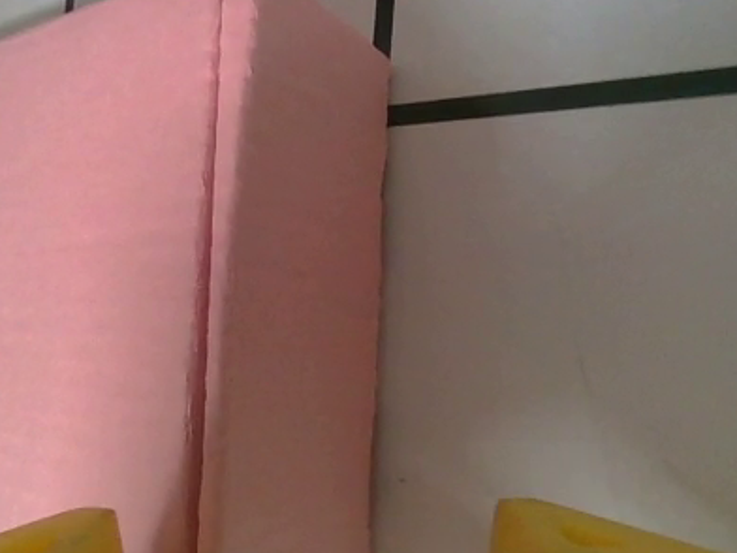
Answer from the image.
The spot at x=576, y=533 is it farther from camera than the spot at x=642, y=337? Answer yes or no.
no

Please report the distance between the lens and the spot at x=495, y=217. (in inches) Number only.
4.9

Depth to the paper box at x=23, y=301, please. (in inches) Number only.
4.8

From this vantage point, how far off is the spot at x=271, y=410 (inches)? Number only.
4.1

Give me the depth of the spot at x=489, y=260. (in inches) Number only.
4.9

